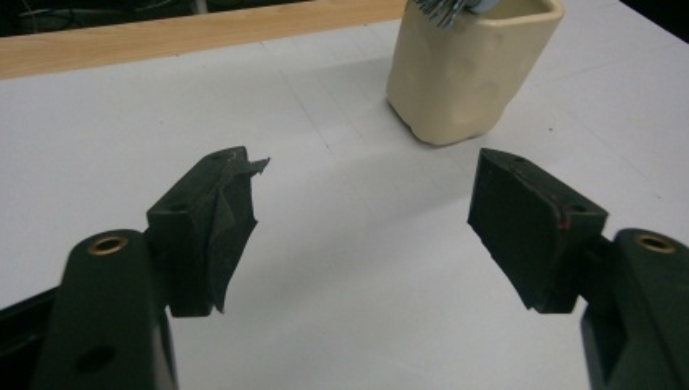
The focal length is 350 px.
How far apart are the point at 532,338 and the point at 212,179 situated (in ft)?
0.68

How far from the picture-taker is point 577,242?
0.08 metres

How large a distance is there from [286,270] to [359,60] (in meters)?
0.23

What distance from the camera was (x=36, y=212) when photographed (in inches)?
8.40

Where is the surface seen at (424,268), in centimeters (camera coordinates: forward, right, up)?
(22.4, 5.2, -4.7)

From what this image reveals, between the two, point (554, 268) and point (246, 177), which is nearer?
point (554, 268)

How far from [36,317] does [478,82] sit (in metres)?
0.24

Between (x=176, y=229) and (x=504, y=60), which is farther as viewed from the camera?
(x=504, y=60)

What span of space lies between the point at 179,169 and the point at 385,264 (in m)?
0.16

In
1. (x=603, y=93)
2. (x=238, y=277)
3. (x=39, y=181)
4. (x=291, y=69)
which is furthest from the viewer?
(x=603, y=93)

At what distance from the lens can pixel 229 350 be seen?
18.2 cm

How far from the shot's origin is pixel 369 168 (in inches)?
10.57

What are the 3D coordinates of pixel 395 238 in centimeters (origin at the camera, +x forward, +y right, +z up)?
(23.5, 3.5, -2.9)

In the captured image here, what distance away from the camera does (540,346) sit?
0.670 ft

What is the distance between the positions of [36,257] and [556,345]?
304mm

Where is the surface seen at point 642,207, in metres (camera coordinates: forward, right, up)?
(0.281, 0.242, -0.010)

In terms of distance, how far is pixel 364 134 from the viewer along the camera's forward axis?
11.39 inches

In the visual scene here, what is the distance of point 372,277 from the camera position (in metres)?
0.22

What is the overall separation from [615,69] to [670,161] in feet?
0.47

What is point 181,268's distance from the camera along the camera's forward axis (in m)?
0.08

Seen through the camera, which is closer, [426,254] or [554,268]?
[554,268]

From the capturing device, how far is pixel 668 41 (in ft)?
1.48

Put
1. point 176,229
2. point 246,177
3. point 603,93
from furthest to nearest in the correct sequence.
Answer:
point 603,93 → point 246,177 → point 176,229
